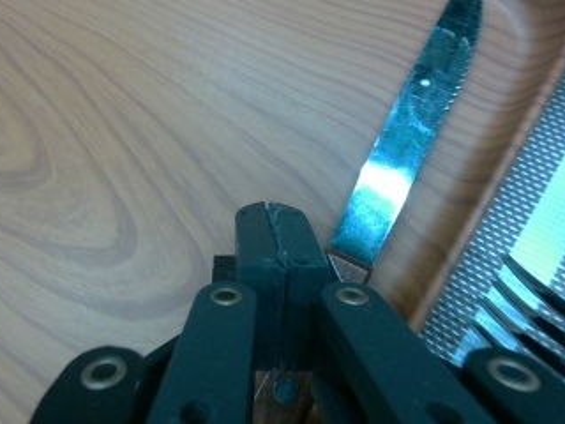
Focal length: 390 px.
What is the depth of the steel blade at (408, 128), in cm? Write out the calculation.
Physical size: about 1.4 cm
Edges: (387, 118), (432, 140)
Apparent size = sqrt((432 - 387)^2 + (140 - 118)^2) = 50 px
Distance from the camera = focal length * physical size / apparent size = 390 * 1.4 / 50 = 10.9 cm
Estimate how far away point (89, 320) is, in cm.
11.7
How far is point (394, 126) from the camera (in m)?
0.12
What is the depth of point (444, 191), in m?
0.11
